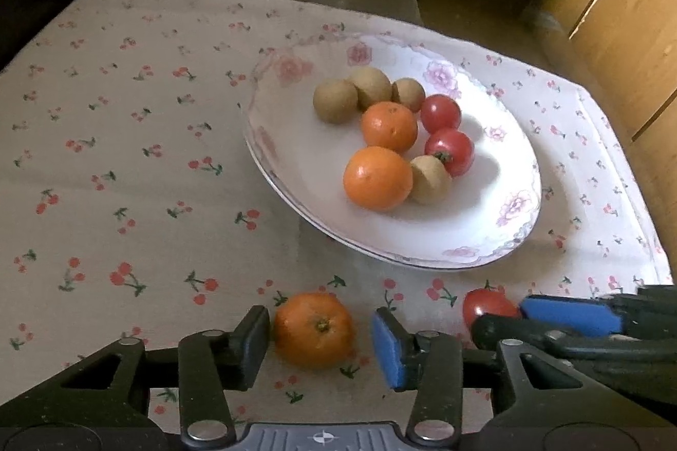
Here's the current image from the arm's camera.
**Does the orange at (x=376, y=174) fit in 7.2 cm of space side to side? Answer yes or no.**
yes

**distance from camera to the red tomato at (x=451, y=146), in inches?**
8.2 in

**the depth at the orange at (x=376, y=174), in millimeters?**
184 mm

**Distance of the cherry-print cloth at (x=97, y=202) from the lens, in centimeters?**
17.7 cm

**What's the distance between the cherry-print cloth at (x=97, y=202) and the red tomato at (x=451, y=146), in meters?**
0.197 m

